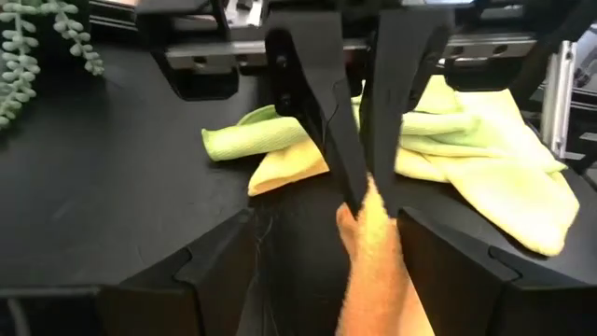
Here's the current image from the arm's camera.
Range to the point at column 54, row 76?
approx. 29.9 cm
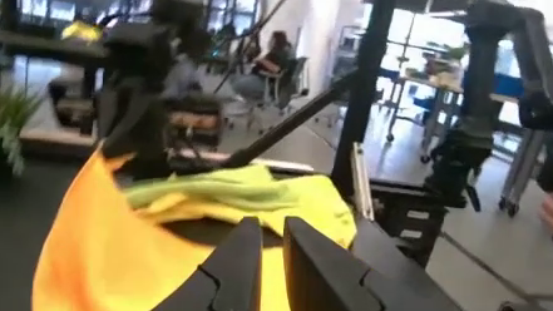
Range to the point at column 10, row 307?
approx. 31.8 cm
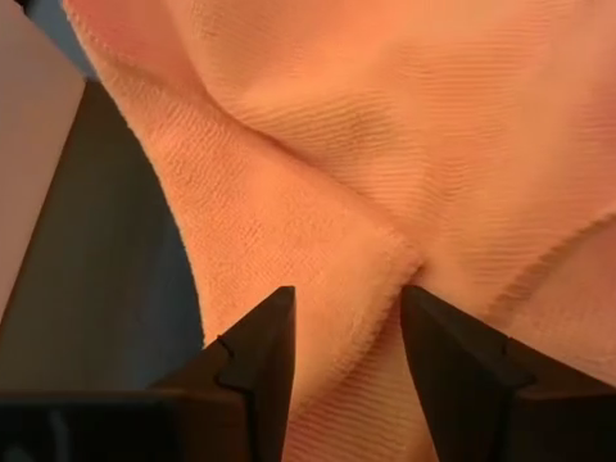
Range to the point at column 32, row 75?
approx. 23.3 cm
